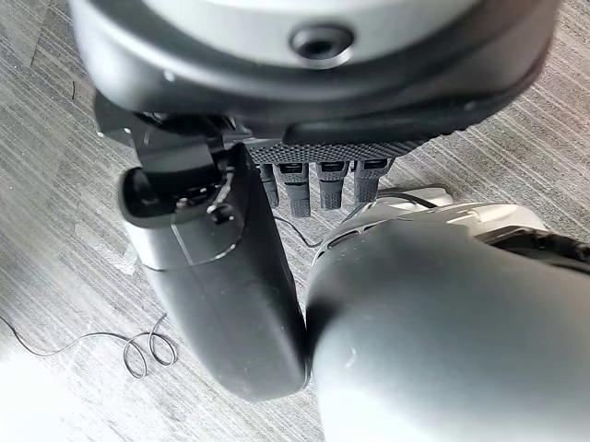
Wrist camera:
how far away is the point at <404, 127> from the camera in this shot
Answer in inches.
~2.3 inches
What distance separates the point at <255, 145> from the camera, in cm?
~7.5 centimeters
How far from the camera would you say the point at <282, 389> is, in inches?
~3.7 inches
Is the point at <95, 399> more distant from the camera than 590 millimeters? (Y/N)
Y
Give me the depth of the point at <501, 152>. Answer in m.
~0.514 meters
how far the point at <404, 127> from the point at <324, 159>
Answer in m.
~0.048 meters
